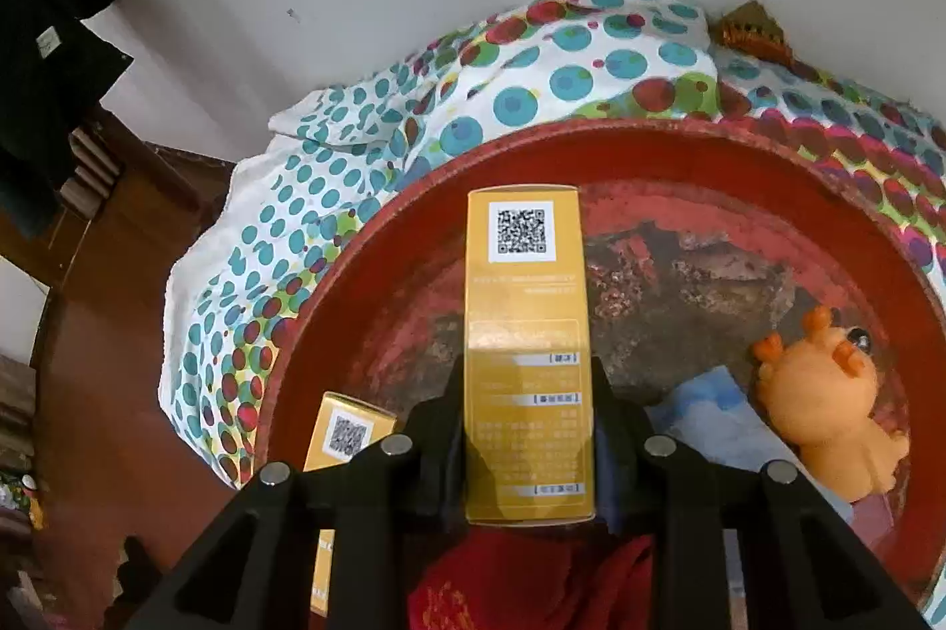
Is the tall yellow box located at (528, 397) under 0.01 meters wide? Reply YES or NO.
NO
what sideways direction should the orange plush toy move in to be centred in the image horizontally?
left
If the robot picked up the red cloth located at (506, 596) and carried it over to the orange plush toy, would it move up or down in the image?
up
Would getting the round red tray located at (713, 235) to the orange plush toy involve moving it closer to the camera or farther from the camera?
closer
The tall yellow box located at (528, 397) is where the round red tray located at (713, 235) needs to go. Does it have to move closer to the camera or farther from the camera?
closer
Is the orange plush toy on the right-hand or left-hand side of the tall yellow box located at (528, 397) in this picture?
right
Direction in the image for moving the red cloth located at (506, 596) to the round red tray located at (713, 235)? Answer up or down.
up
